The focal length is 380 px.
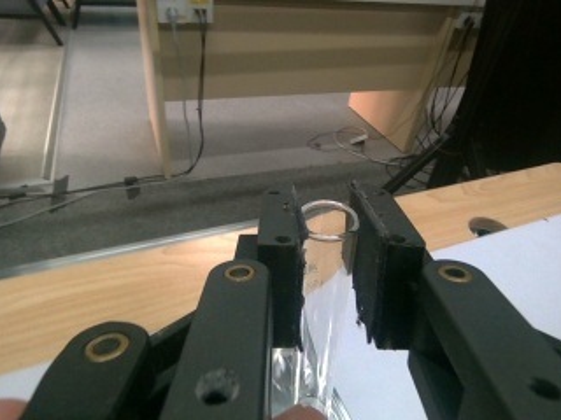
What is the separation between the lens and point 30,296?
0.975ft

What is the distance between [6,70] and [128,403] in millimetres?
2915

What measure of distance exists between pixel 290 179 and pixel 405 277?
156.6 centimetres

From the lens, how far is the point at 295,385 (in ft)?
0.317

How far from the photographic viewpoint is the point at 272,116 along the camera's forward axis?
2119mm

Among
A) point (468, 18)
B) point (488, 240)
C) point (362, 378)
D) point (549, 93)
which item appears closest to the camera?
point (362, 378)

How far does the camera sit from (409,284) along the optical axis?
0.078 m

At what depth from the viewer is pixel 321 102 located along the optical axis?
7.651 ft

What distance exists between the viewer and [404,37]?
155.3 centimetres

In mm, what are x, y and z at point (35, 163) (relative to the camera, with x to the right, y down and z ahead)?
(-1008, -192, 1558)

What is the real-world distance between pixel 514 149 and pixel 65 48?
2908 mm

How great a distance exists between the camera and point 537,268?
0.349 meters

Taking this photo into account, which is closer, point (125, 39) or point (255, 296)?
point (255, 296)

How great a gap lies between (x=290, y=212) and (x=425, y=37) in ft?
5.798

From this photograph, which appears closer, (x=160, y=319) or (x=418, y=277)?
(x=418, y=277)

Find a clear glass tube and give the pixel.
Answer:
[325, 263]

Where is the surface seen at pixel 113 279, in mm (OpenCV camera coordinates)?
(-141, 58, 319)

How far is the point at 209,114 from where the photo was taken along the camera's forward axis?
2.059m
